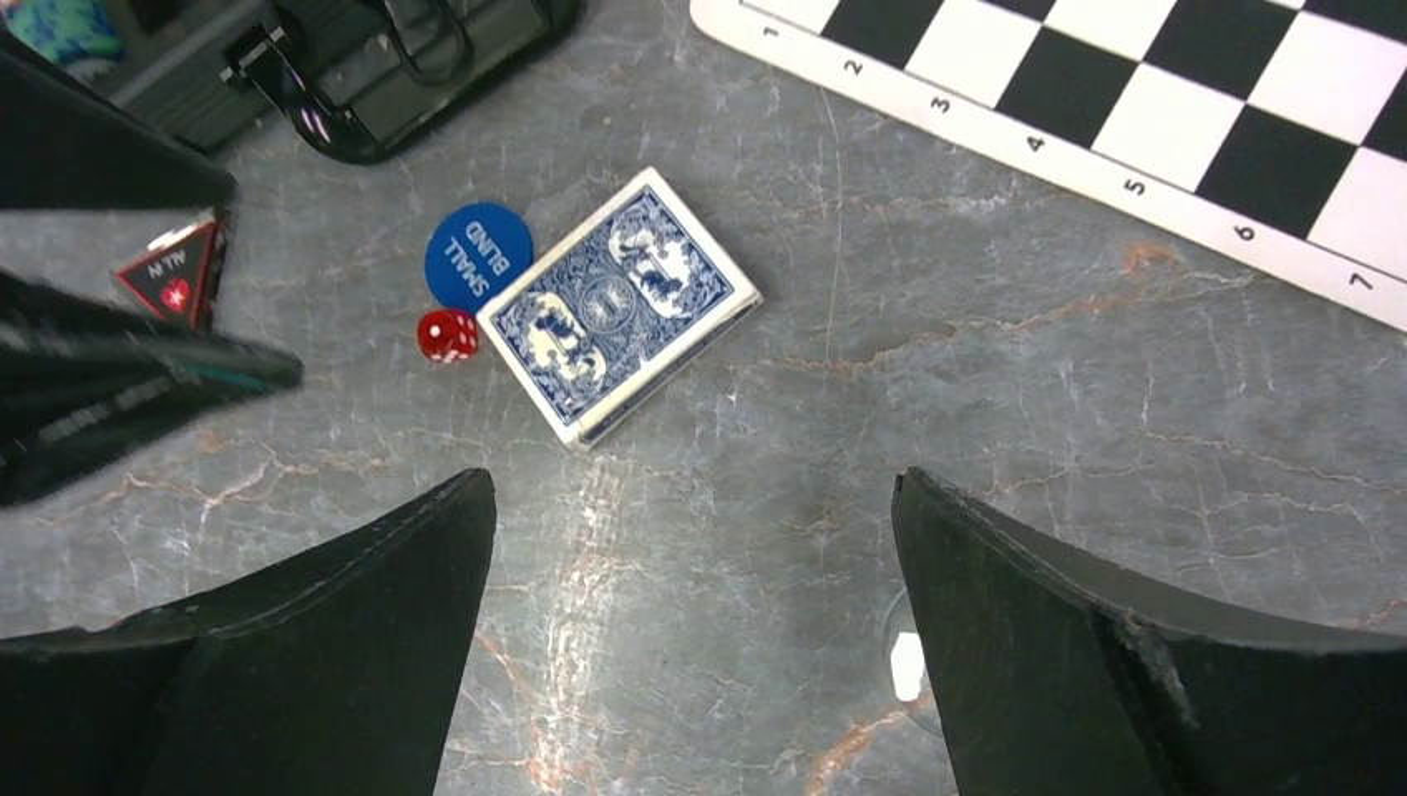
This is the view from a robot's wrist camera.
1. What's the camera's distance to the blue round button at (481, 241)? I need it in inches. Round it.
12 in.
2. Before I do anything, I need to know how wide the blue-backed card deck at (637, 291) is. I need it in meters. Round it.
0.09 m.
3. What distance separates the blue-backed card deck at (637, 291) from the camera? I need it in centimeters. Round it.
26 cm.
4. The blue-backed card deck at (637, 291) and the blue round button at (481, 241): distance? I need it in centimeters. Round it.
8 cm.
